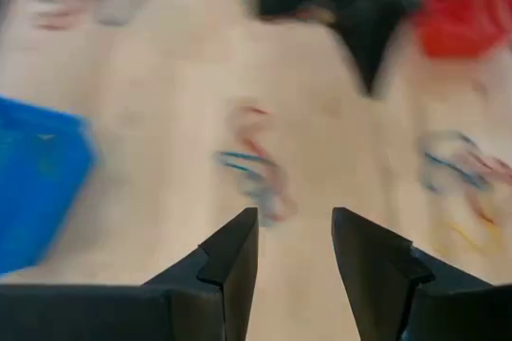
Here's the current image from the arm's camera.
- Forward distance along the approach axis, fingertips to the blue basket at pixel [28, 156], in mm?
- 216 mm.
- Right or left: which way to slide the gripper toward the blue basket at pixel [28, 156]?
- Left.
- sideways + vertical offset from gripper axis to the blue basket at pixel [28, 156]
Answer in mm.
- 268 mm to the left, 39 mm down.
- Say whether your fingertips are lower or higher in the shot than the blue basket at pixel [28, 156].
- Lower.
